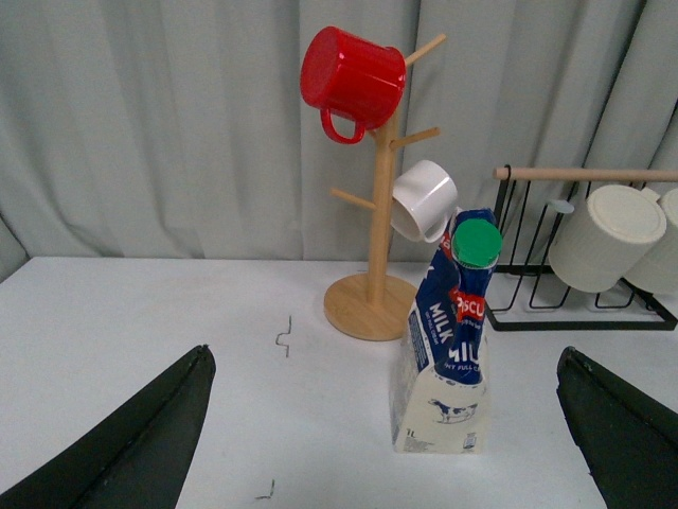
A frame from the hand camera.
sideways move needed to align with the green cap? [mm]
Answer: Right 79 millimetres.
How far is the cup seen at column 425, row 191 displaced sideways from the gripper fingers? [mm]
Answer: Right 85 millimetres.
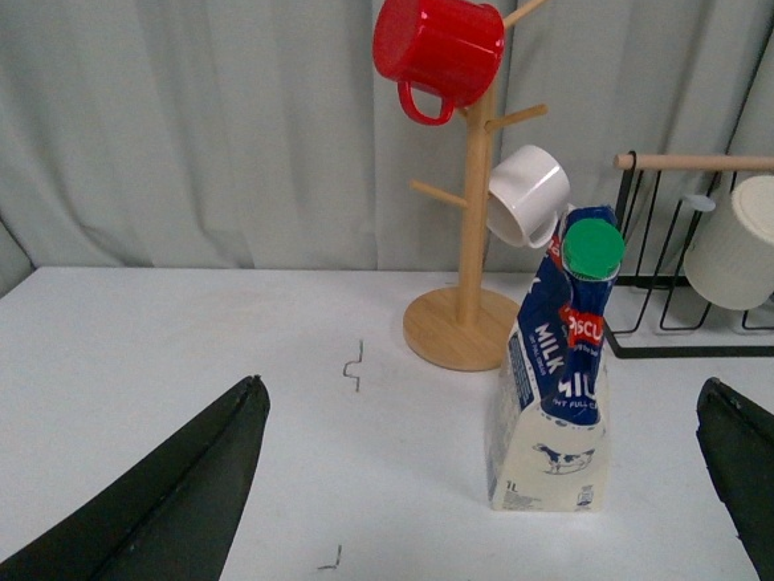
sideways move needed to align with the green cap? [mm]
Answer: Right 77 millimetres.
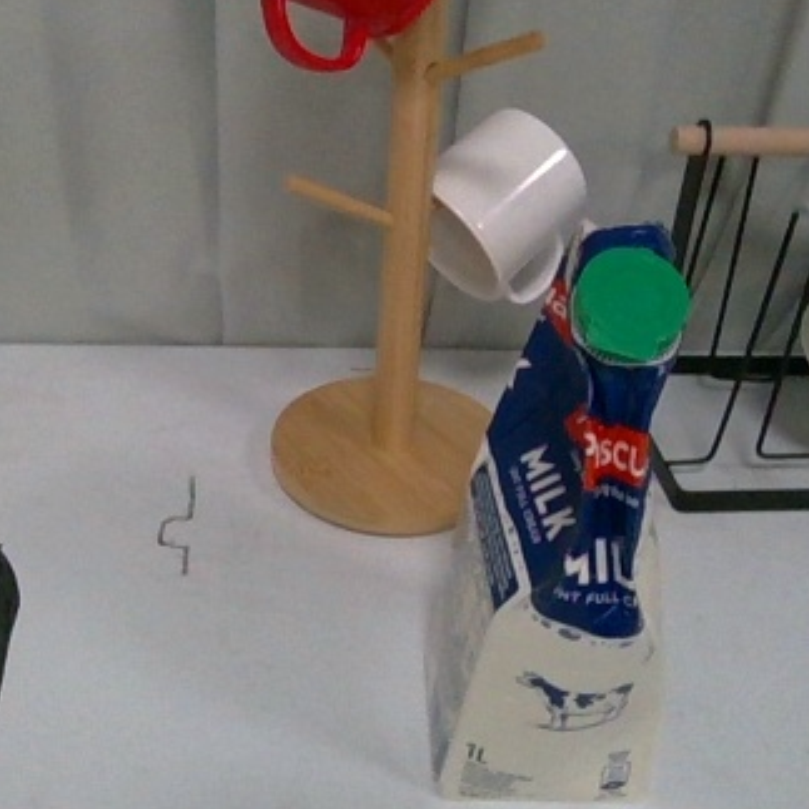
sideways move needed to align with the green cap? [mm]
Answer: Right 78 millimetres.
